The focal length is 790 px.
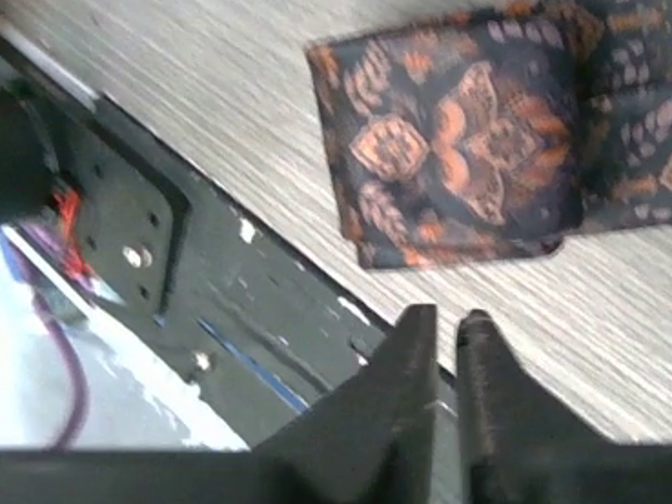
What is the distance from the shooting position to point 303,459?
7.8cm

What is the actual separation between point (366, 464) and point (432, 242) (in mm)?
120

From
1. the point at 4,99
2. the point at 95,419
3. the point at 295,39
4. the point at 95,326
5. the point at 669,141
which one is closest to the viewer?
the point at 669,141

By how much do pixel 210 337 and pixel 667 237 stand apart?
0.698 ft

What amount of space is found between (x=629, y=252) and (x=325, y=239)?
11.8 centimetres

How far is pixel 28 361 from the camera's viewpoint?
0.491 meters

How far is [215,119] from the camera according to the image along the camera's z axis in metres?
0.311

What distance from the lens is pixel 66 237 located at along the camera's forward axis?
0.394 metres

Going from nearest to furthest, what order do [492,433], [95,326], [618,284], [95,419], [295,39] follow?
[492,433] → [618,284] → [295,39] → [95,326] → [95,419]

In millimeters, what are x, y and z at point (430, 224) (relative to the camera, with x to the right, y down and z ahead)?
(23, -7, 190)

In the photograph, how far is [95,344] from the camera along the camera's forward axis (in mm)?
427

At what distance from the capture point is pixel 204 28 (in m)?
0.299

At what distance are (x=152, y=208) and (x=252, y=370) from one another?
0.079 meters

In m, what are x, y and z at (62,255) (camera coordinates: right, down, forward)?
(-0.132, 0.001, 0.412)

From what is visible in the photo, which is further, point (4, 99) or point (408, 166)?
point (4, 99)

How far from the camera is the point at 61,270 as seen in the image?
426mm

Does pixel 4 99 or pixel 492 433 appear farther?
pixel 4 99

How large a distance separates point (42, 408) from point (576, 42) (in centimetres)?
41.0

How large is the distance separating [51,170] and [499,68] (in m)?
0.258

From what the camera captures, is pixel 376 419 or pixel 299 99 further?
pixel 299 99

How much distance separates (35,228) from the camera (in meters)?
0.421

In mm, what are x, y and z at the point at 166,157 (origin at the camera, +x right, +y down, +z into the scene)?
(-68, -39, 338)

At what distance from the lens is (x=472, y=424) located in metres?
0.088
